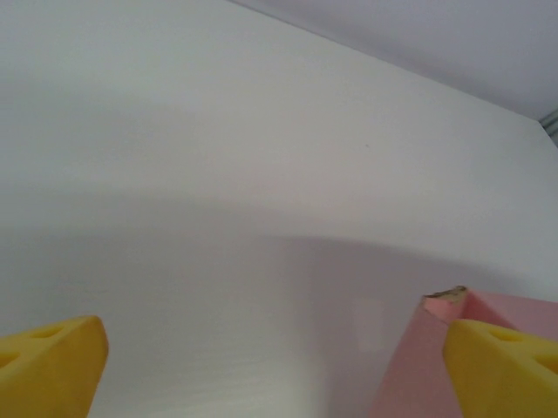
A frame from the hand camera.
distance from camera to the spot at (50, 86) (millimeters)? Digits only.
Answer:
212
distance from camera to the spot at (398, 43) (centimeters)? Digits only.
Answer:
49.6
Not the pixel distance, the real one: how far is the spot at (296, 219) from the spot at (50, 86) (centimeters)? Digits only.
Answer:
18.2
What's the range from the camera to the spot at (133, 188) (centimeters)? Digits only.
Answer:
20.4
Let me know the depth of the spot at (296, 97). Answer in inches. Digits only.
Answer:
13.1
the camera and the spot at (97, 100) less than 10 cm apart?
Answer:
no
